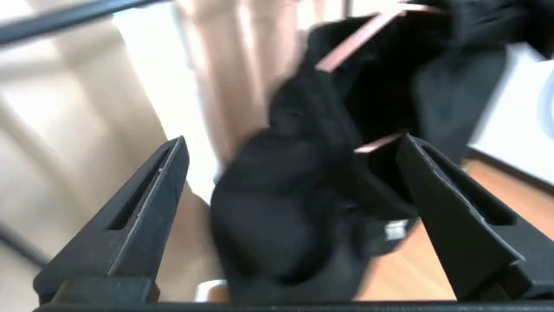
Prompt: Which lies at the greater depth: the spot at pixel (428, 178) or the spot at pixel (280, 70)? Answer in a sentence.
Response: I think the spot at pixel (280, 70).

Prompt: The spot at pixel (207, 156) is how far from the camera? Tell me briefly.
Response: Approximately 86.0 cm.

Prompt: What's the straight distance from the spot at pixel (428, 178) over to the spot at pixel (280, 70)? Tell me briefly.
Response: Somewhere around 75.6 cm.

